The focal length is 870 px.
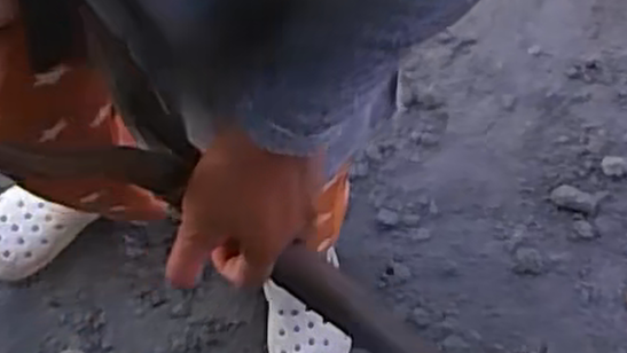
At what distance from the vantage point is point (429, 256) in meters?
1.23

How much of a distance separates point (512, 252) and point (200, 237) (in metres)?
0.82

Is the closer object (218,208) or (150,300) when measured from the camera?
(218,208)

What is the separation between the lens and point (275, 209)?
47.8 centimetres

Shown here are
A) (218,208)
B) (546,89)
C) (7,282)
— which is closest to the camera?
(218,208)

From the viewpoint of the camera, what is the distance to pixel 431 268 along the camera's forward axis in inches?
48.27

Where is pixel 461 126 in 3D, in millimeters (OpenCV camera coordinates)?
(218, -74, 1283)

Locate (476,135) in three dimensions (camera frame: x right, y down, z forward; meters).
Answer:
(0.240, -0.060, 1.278)

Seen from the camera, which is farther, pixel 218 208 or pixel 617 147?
pixel 617 147

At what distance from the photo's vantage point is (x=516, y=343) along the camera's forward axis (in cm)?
117.3

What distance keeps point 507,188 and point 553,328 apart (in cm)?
20.9

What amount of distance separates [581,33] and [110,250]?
76.5 centimetres

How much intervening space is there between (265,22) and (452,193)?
87.4 cm

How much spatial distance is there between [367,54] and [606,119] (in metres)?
0.96

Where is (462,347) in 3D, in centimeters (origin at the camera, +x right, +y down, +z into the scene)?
(20.2, 23.2, 117.6)

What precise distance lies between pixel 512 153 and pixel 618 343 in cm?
30.5

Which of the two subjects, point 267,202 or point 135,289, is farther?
point 135,289

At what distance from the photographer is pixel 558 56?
130.9 centimetres

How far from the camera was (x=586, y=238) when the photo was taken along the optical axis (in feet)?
4.00

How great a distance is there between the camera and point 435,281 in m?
1.22

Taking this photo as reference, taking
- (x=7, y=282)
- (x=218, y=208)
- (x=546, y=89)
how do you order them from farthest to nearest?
(x=546, y=89) → (x=7, y=282) → (x=218, y=208)

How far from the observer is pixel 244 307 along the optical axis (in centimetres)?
121.0

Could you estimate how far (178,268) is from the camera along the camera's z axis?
0.49 meters
